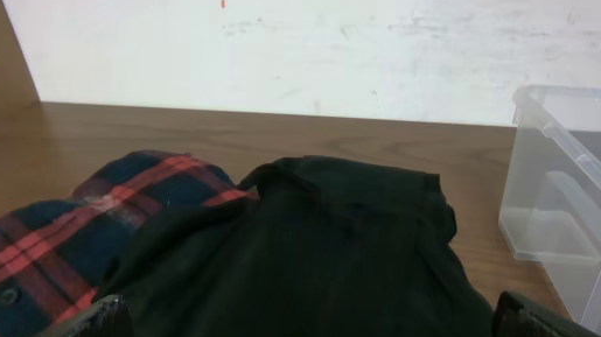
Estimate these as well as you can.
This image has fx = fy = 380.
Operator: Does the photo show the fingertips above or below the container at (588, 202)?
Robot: Below.
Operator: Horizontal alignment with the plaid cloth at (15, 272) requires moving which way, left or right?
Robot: Left.
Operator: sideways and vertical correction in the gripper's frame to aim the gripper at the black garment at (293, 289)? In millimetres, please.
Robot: Left by 7 mm and down by 110 mm.
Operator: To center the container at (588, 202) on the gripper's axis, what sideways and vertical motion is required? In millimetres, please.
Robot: Right by 180 mm and down by 45 mm.
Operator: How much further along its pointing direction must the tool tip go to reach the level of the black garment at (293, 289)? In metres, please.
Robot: 0.129 m.
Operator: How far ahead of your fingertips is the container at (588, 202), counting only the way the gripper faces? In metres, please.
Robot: 0.136 m.
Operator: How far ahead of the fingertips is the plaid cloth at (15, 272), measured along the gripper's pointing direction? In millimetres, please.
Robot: 129 mm.
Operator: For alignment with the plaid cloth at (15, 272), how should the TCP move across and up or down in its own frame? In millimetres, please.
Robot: Left by 195 mm and down by 96 mm.
